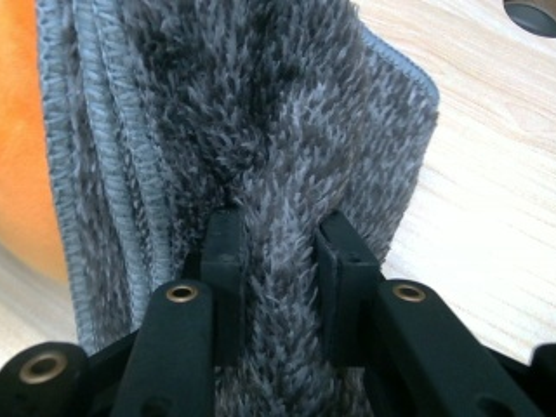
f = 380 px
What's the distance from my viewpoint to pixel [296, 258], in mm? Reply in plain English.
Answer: In this image, the depth of pixel [296, 258] is roughly 82mm.
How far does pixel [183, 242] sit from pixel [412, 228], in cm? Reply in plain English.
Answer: A string stretched from pixel [412, 228] to pixel [183, 242] would measure 14.3cm.
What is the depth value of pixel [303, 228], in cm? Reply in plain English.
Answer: In camera coordinates, pixel [303, 228] has a depth of 8.5cm.
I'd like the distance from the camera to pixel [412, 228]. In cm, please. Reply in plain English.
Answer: Looking through the camera, pixel [412, 228] is about 19.9cm away.
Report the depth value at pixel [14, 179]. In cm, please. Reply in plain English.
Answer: Looking through the camera, pixel [14, 179] is about 9.1cm away.
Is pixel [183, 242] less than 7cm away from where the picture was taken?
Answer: no
